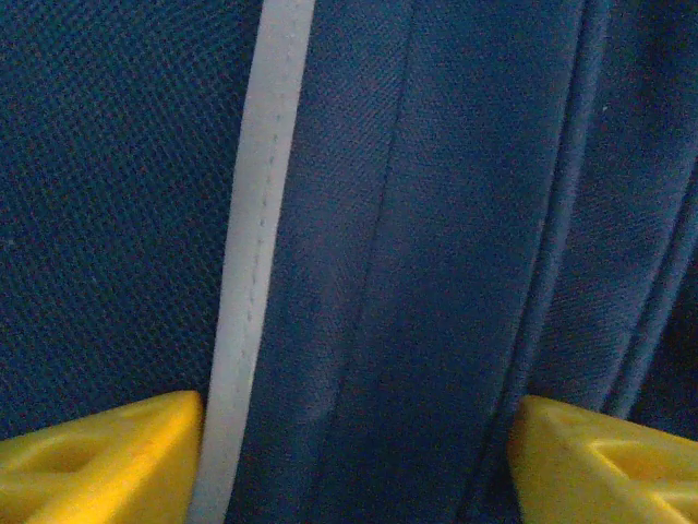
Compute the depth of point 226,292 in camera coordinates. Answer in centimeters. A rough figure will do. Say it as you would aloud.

Nine centimetres

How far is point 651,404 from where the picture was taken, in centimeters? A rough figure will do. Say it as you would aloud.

Ten centimetres

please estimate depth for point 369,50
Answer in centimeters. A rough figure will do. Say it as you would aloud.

Nine centimetres

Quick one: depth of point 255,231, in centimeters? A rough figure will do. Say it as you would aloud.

Nine centimetres

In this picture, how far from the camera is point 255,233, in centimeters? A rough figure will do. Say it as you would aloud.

Nine centimetres

